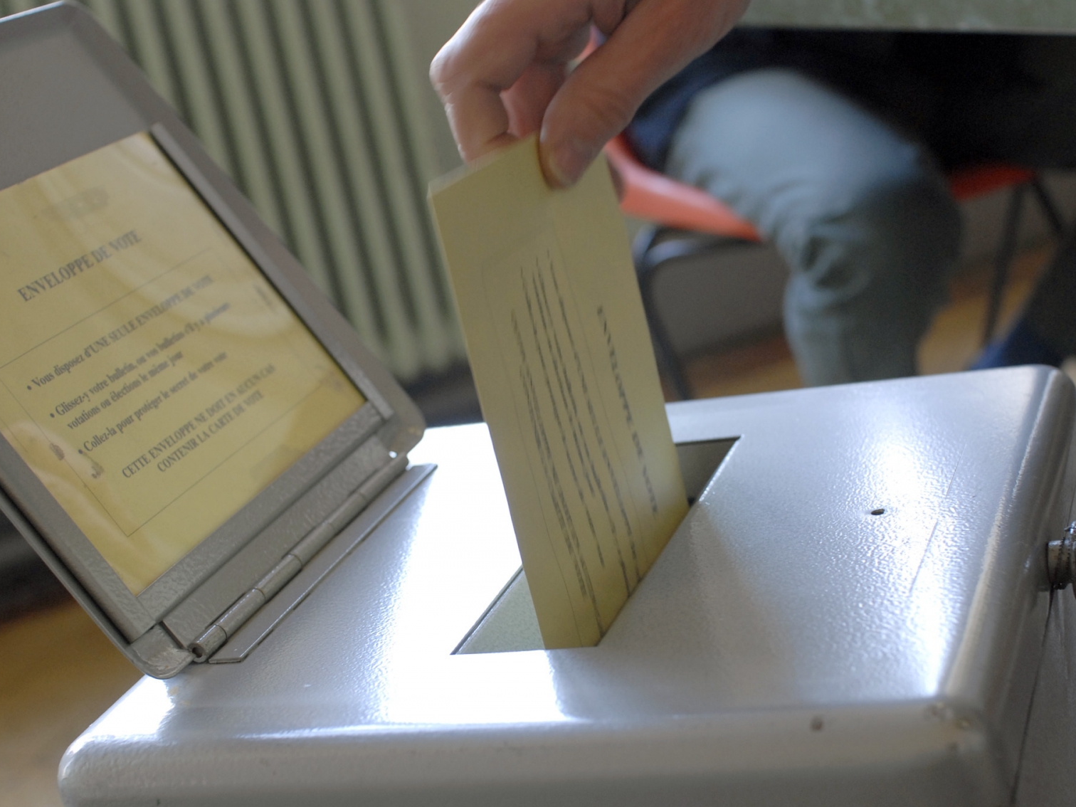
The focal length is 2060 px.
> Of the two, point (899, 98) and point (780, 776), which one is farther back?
Point (899, 98).
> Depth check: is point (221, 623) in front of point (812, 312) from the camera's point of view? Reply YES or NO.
YES.
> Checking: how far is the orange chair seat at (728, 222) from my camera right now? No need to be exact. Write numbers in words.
One hundred eighty-one centimetres.
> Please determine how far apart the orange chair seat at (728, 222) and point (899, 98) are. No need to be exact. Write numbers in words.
Twenty-four centimetres.
